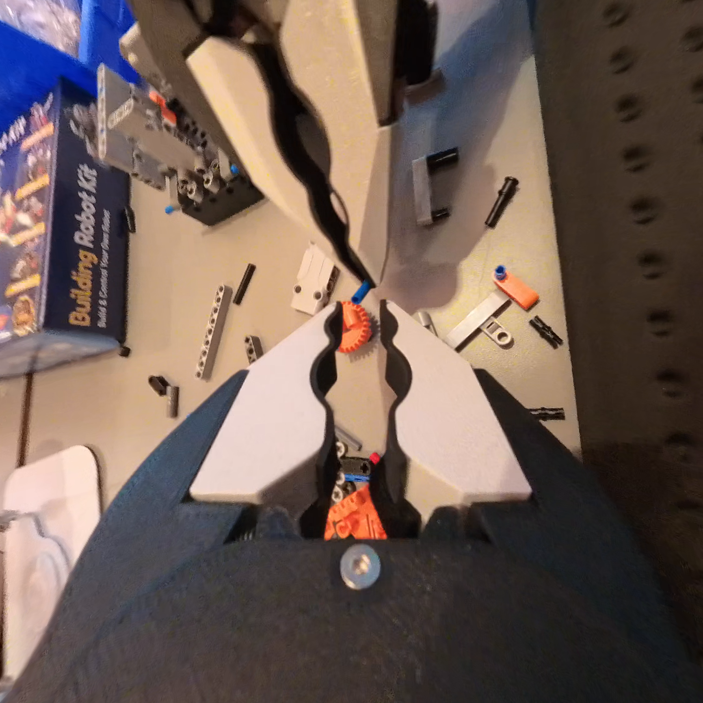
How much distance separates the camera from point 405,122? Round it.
19 cm

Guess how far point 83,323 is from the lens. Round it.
27 cm

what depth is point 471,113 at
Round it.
17 cm

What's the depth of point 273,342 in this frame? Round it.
22 cm

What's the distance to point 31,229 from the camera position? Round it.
27 cm

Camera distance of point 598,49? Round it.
13 cm

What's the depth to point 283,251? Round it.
23 cm

